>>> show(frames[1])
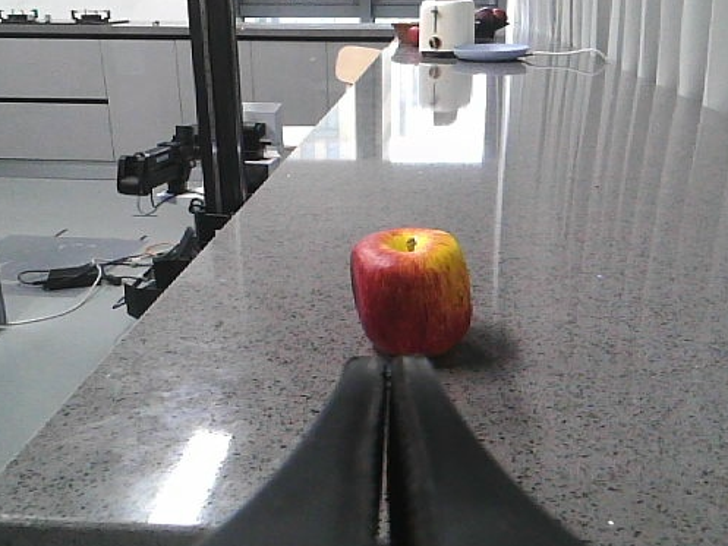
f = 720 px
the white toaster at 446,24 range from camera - 220cm
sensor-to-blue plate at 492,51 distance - 208cm
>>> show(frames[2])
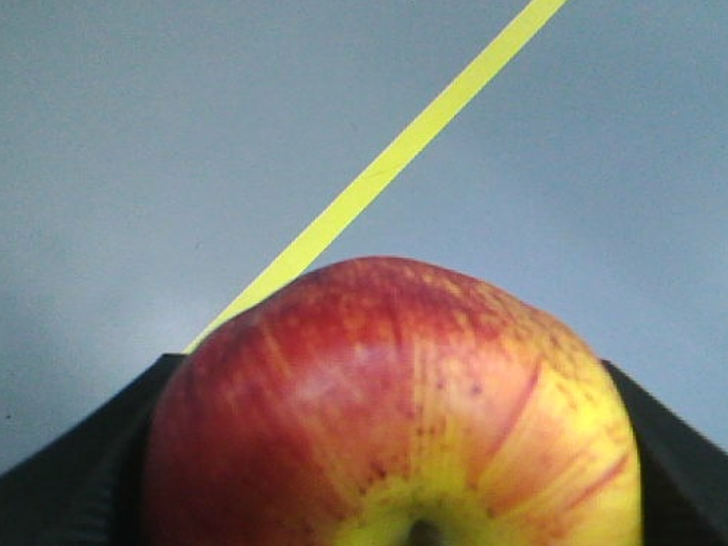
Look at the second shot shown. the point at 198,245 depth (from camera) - 136cm
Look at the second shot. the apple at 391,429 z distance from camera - 8cm
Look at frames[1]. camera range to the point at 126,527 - 29cm
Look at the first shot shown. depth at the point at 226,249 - 58cm
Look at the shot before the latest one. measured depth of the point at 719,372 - 39cm
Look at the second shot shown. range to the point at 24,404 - 129cm
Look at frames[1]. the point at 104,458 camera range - 33cm
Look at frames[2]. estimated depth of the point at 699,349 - 112cm
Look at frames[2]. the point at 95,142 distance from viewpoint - 149cm
